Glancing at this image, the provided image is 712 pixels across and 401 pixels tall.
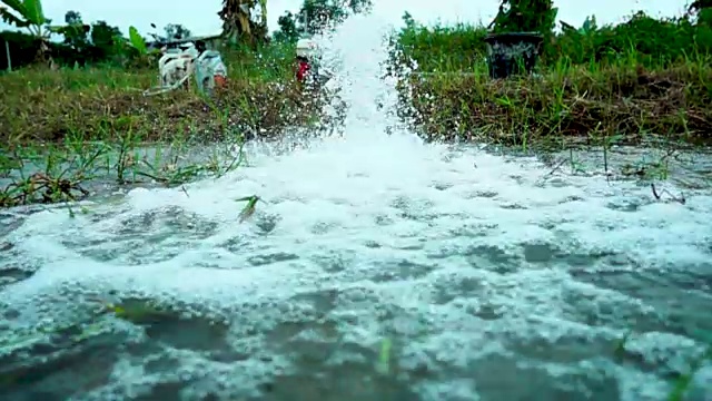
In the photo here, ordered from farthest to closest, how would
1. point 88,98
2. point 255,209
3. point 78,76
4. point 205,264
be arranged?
point 78,76 → point 88,98 → point 255,209 → point 205,264

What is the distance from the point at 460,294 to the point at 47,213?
1356 millimetres

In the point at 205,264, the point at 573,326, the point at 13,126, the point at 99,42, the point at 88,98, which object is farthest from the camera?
the point at 99,42

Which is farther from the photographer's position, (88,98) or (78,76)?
(78,76)

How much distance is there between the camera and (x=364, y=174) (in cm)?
233

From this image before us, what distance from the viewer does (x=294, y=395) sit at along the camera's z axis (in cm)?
73

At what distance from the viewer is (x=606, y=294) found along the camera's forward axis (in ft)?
3.32

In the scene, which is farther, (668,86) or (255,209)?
(668,86)

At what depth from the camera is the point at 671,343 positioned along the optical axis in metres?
0.83

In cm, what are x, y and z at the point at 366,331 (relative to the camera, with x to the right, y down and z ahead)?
(2, 20, 90)

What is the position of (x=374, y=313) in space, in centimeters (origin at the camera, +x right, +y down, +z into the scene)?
(3, 19, 97)

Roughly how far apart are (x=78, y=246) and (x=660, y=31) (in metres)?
6.50

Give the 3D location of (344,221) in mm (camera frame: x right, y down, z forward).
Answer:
(-31, 55, 1591)

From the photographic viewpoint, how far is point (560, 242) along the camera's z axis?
1.33 metres

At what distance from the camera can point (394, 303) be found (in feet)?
3.29

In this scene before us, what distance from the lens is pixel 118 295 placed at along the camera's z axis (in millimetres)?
1083

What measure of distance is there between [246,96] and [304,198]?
302 cm

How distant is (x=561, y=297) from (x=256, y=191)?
127 cm

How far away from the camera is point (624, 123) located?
3430mm

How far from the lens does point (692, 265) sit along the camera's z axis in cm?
114

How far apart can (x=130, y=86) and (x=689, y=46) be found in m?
5.46

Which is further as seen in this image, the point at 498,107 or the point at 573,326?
the point at 498,107

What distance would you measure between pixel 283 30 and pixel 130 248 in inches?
572
